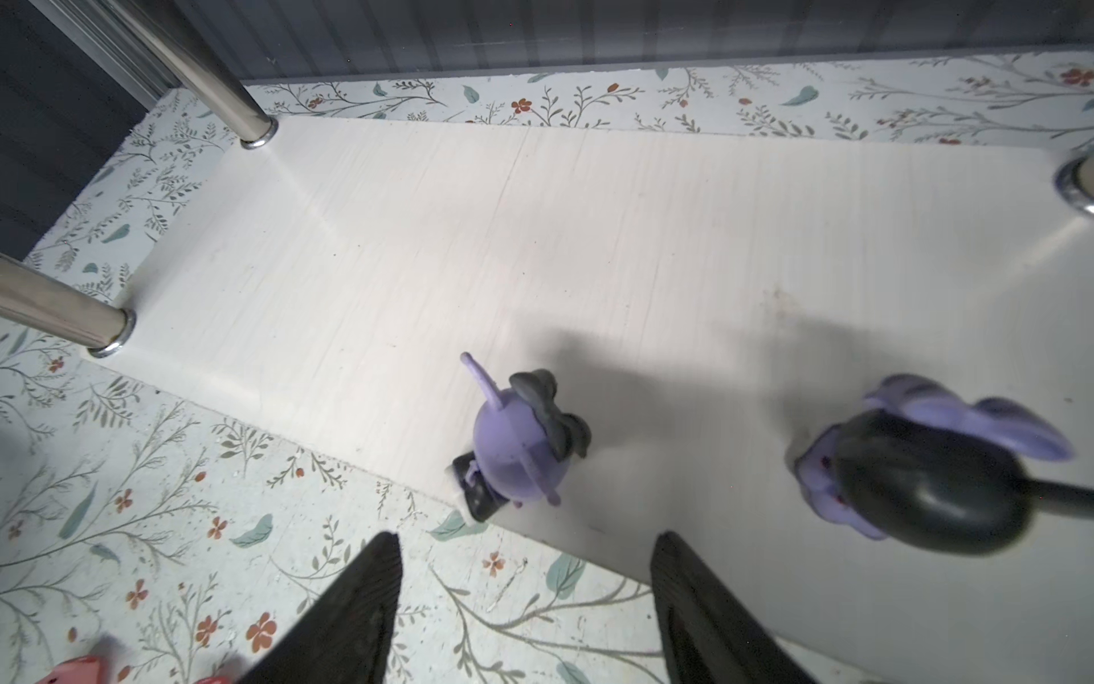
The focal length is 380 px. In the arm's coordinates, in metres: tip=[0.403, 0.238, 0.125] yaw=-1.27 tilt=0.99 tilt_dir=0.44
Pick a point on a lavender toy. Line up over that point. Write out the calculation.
Lavender toy: at (530, 438)
Going straight down, the gripper lands at: (550, 554)
Gap right in the image ≈ 0.002 m
Gap up in the image ≈ 0.027 m
Image right, in the arm's axes = (cos(yaw), sin(yaw)) = (cos(-1.27), sin(-1.27)) = (0.296, -0.955)
Image up, in the arm's axes = (-sin(yaw), cos(yaw)) = (0.955, 0.296)
Move = gap right × image right + gap up × image up = 0.002 × (0.296, -0.955) + 0.027 × (0.955, 0.296) = (0.026, 0.006) m
Goal = tip + move = (0.403, 0.238) + (0.026, 0.006) = (0.429, 0.244) m
Distance to move = √(0.026² + 0.006²) = 0.027 m
Lined up before the move (within 0.02 m)? 0.027 ≥ 0.02, so no
